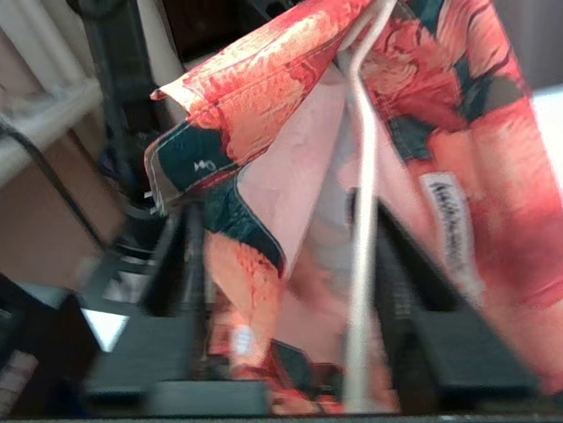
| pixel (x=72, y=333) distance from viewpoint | 244 millimeters |
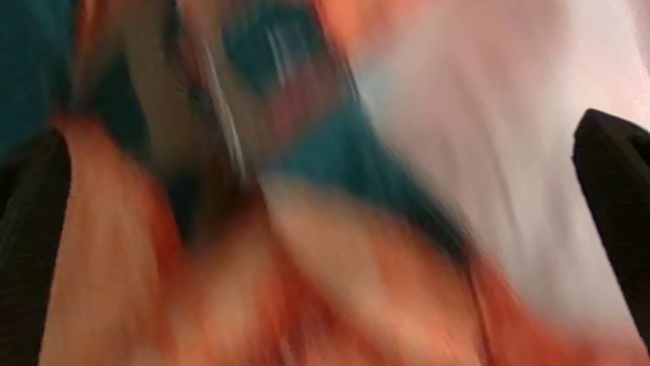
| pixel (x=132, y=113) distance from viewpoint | 166 millimeters |
